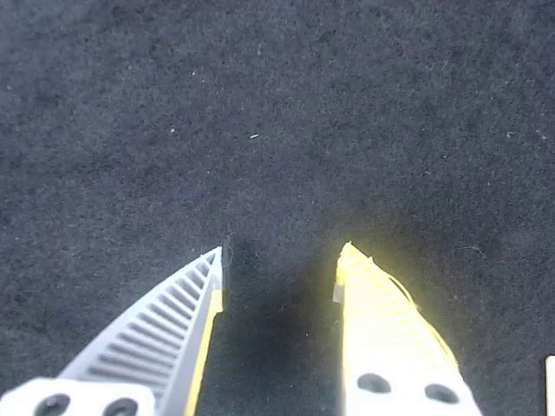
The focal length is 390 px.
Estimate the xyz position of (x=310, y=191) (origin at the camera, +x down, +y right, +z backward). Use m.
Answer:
(-0.004, 0.015, -0.138)

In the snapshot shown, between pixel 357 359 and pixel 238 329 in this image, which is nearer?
pixel 357 359

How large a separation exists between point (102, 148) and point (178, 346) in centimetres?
7.4

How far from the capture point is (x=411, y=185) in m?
0.142

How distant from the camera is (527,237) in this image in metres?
0.153

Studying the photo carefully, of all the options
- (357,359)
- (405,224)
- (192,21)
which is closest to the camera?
(357,359)

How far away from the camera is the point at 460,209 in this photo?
146mm

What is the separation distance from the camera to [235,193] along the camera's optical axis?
135mm

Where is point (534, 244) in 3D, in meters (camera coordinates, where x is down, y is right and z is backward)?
(0.016, 0.104, -0.154)

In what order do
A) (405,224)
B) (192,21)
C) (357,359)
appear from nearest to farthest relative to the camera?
(357,359), (192,21), (405,224)

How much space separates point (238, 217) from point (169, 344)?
61mm

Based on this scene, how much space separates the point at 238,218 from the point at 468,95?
9.2 centimetres

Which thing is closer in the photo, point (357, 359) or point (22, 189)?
point (357, 359)

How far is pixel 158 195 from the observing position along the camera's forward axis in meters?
0.132

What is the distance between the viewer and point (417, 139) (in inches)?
5.48

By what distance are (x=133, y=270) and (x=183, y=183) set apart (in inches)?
1.38

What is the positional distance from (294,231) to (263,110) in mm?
43

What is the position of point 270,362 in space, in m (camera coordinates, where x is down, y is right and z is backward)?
(0.060, 0.001, -0.149)

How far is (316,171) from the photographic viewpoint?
13.6 cm

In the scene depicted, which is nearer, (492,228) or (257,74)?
(257,74)

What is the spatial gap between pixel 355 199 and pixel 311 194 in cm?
1.6

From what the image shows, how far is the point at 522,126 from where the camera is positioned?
0.144 meters

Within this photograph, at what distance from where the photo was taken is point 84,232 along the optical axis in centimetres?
13.1
